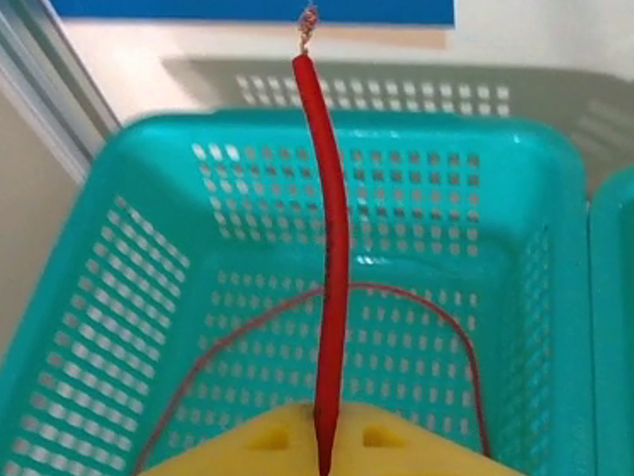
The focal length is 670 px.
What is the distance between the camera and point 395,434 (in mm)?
83

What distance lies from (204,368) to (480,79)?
0.237 m

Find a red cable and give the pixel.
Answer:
[332, 213]

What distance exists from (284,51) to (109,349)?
20.0 centimetres

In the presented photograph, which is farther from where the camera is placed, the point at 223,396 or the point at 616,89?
the point at 223,396

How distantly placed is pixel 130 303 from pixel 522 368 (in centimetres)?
21.7

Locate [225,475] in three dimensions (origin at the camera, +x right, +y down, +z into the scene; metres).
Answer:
(-0.010, 0.026, 0.074)

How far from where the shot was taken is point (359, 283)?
1.335ft

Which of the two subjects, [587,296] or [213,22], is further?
[213,22]

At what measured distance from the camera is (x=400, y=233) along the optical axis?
0.404 meters

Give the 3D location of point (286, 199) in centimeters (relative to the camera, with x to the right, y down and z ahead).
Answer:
(-1.9, -2.4, 40.7)

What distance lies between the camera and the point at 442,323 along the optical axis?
399 millimetres

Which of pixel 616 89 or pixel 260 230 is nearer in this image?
pixel 616 89

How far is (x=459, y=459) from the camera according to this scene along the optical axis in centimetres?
7.6

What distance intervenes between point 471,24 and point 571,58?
57 mm

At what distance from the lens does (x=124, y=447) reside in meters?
0.380

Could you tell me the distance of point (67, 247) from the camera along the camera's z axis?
1.155ft

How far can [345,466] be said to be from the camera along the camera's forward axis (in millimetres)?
75
